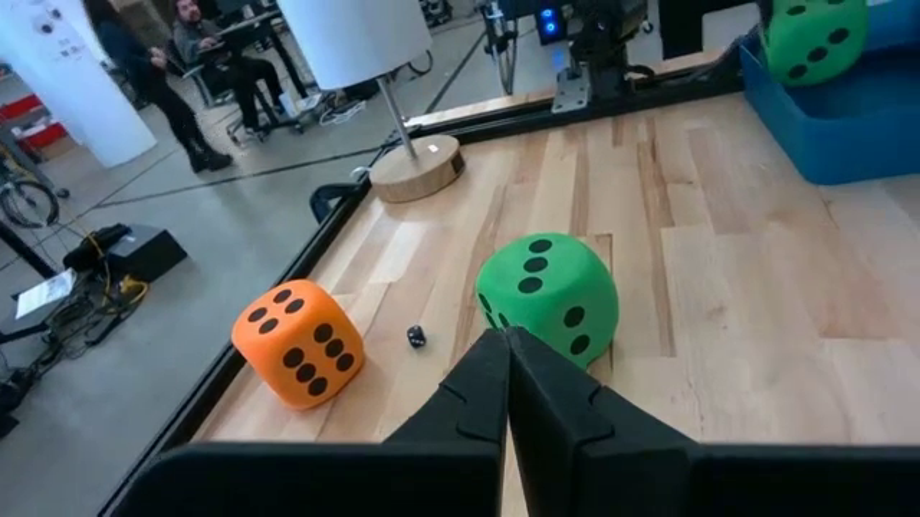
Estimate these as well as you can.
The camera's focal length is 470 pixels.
[INFO] end effector to the bright green die seen at (544, 282) axial (metres): 0.19
[INFO] the bright green die seen at (544, 282) lateral position vs fingertips (metres; count right as positive): +0.04
